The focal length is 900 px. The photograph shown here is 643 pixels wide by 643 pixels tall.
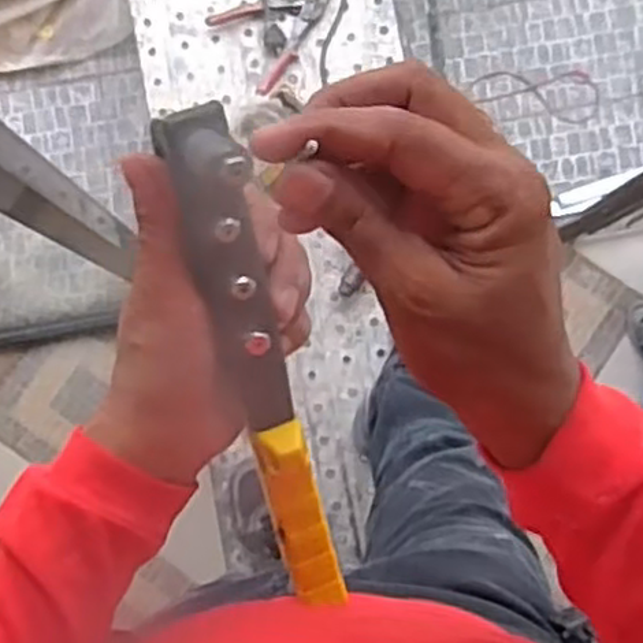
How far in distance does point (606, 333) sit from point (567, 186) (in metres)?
0.396

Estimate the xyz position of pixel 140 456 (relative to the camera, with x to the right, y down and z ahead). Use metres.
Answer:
(-0.076, 0.056, 0.378)

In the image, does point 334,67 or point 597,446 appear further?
point 334,67

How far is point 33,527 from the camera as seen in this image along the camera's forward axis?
362 millimetres

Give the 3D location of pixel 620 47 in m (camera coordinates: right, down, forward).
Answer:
(0.790, -0.727, 2.384)

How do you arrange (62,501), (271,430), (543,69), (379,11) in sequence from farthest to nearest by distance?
(543,69)
(379,11)
(271,430)
(62,501)

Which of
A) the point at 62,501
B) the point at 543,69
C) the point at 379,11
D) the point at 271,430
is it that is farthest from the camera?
the point at 543,69

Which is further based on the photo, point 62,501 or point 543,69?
point 543,69

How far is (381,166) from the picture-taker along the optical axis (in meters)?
0.276

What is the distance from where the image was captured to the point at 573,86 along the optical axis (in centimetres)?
238.2

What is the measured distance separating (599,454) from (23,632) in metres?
0.229

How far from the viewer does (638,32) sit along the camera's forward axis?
239.3 cm

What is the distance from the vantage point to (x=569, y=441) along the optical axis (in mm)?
307

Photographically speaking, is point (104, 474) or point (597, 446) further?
point (104, 474)

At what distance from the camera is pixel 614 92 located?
7.807 ft

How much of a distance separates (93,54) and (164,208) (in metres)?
2.224

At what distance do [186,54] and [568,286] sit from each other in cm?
130.1

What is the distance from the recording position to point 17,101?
7.925 ft

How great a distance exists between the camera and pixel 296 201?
28.3 centimetres

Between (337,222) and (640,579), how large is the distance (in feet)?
0.514

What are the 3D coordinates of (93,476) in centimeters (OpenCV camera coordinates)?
(-9.3, 6.3, 36.5)

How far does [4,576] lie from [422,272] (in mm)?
209

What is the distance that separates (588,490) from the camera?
0.301 m
